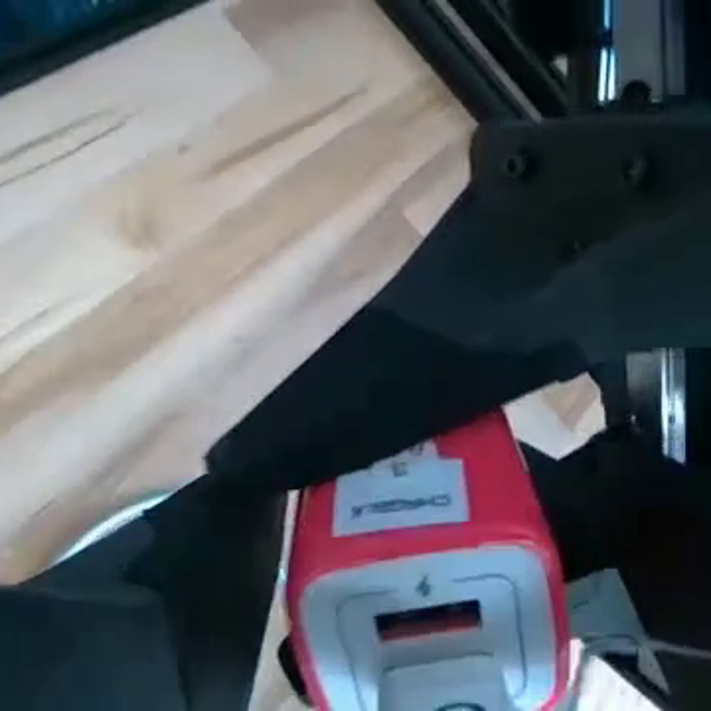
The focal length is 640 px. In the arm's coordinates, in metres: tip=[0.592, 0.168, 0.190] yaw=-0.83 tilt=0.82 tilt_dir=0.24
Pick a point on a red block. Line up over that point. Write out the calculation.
Red block: pixel (419, 563)
Where the gripper would land: (217, 537)
Gap right in the picture ~ -0.023 m (measured in the arm's xy plane; from this camera angle, the point appears right of the landing spot)
Gap up in the picture ~ -0.017 m
Picture right, in the arm's axes = (cos(yaw), sin(yaw)) = (cos(-0.83), sin(-0.83)) = (0.675, -0.738)
Picture up, in the arm's axes = (-sin(yaw), cos(yaw)) = (0.738, 0.675)
Move = gap right * picture right + gap up * picture up = -0.023 * (0.675, -0.738) + (-0.017) * (0.738, 0.675) = (-0.028, 0.005) m
Goal = tip + move = (0.592, 0.168) + (-0.028, 0.005) = (0.564, 0.173) m
Length of the move = sqrt((-0.028)**2 + 0.005**2) = 0.028 m
Lined up already (within 0.02 m)? 0.028 >= 0.02, so no
